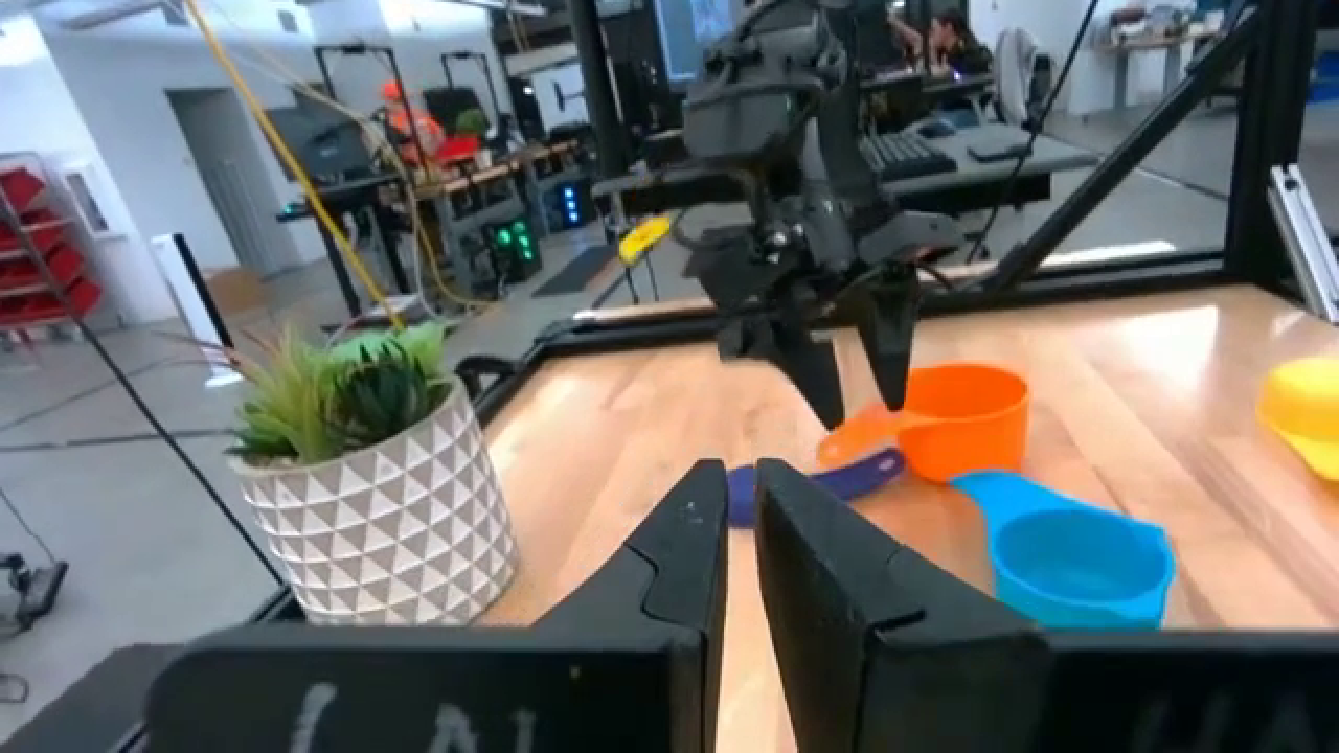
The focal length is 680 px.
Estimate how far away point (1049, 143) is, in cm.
112.9
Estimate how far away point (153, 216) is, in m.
5.241
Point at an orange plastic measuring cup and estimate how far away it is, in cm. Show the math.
Position in the image: (955, 427)
Edge pixels: (844, 423), (1026, 423)
Apparent span = 1026 - 844 = 182 px
Real span ≈ 10.7 cm
Depth = focal length × real span / apparent span = 680 × 10.7 / 182 = 40.0 cm
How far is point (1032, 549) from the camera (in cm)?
33.0
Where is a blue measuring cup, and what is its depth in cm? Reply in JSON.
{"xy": [1080, 557], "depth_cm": 32.4}
